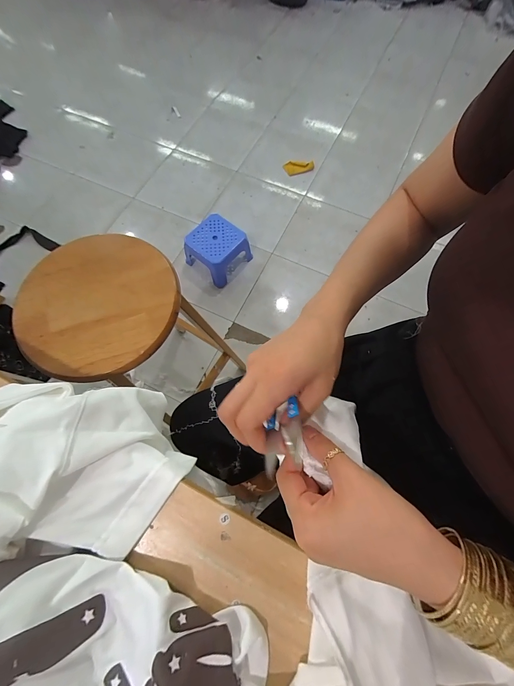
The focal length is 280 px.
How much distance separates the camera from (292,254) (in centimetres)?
134.5

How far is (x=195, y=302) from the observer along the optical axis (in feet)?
4.021

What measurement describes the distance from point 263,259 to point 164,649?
128.3 cm

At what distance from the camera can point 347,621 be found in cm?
24.5

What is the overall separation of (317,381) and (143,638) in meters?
0.259

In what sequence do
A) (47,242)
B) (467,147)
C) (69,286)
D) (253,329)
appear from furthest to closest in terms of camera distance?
1. (47,242)
2. (253,329)
3. (69,286)
4. (467,147)

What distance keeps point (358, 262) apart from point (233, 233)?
3.418ft

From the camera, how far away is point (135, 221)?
1.444 meters

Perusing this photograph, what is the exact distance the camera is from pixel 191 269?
4.353 feet

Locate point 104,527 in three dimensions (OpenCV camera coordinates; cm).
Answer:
(-15.4, 18.7, 28.7)

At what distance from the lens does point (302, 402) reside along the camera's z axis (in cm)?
21.6

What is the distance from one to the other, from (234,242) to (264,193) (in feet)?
1.567

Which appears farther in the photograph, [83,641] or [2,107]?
[2,107]

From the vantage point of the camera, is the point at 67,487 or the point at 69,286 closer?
the point at 67,487

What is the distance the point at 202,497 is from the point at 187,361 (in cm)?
90.1

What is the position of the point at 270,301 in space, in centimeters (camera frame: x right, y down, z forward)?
(6.1, -19.0, 128.6)

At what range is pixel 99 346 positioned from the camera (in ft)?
1.536

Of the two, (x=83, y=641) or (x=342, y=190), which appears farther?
(x=342, y=190)

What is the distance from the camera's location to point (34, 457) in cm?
27.6

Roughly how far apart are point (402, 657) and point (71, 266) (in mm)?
672

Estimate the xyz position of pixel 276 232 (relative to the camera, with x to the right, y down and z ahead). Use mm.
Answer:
(93, -537, 1379)

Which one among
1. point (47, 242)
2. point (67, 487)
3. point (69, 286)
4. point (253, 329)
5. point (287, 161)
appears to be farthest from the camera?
point (287, 161)

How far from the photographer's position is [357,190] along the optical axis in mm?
1445
